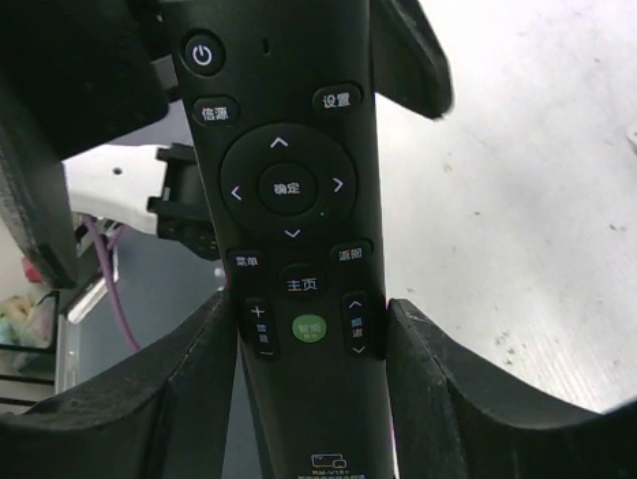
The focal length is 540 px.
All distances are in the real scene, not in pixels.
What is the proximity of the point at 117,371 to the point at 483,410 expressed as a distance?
60 millimetres

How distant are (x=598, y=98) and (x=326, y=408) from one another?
1.053ft

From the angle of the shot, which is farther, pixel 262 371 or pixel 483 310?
pixel 483 310

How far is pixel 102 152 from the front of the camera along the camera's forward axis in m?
0.441

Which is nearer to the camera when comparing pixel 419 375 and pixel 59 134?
pixel 419 375

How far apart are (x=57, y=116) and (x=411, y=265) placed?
0.321 metres

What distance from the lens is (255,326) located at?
0.452ft

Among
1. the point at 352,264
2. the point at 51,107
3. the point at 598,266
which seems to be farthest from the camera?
the point at 598,266

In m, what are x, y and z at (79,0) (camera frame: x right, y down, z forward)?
(-0.066, -0.066, 0.148)

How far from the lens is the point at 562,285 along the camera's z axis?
344 mm

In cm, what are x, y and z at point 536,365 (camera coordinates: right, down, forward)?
(13.9, 8.0, 33.9)

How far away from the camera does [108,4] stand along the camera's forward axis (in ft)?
0.497

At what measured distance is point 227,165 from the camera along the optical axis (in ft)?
0.381

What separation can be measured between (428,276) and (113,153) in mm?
275

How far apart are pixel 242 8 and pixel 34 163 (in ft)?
0.195

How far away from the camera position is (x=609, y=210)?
0.338 meters

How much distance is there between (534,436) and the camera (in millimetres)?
49

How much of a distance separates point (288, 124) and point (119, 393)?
0.061 meters

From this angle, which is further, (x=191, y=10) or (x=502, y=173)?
(x=502, y=173)

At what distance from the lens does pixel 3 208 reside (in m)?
0.100

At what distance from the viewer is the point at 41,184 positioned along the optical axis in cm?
11.7

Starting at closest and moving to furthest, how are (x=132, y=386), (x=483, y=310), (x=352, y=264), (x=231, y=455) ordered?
(x=132, y=386) < (x=352, y=264) < (x=483, y=310) < (x=231, y=455)

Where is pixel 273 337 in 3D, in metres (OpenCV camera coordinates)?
(-0.012, 0.025, 0.139)
